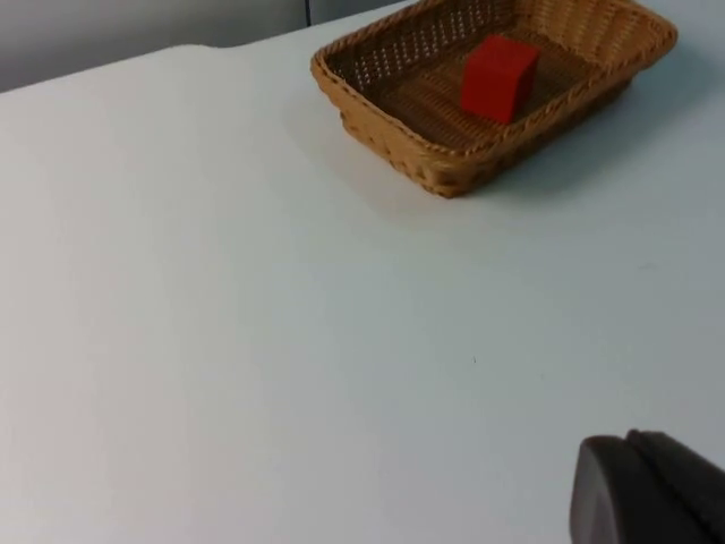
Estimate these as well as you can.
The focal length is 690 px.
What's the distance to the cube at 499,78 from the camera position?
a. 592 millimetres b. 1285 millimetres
a. 592 millimetres
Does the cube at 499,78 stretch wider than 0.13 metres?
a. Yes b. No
b. No
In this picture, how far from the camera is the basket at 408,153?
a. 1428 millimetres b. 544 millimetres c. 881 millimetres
b. 544 millimetres
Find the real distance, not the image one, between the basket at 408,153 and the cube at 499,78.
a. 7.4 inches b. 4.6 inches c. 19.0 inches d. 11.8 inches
b. 4.6 inches
